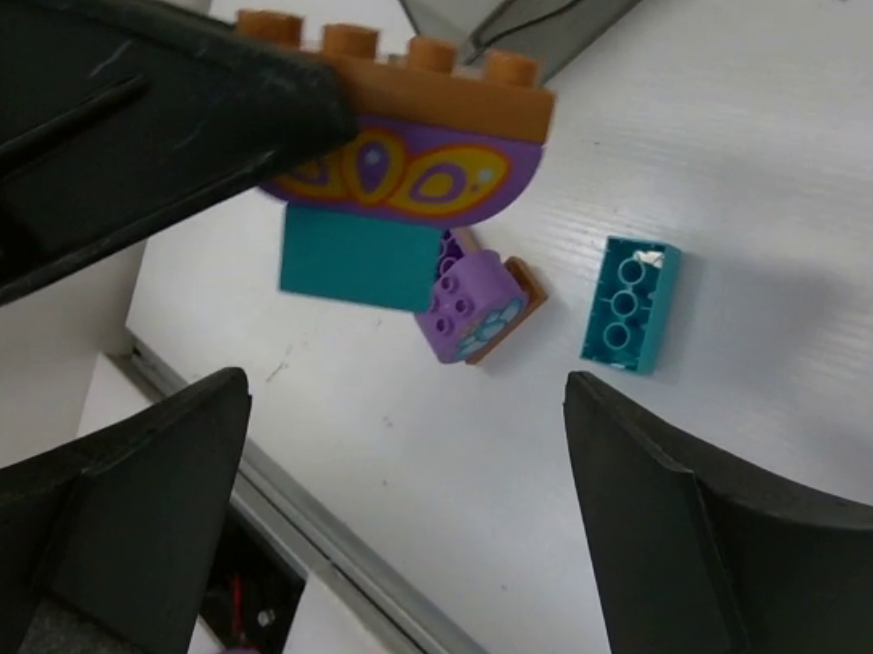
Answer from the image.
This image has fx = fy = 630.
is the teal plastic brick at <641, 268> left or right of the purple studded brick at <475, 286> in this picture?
right

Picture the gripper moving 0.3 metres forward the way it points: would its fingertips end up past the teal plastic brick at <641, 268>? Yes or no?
Yes

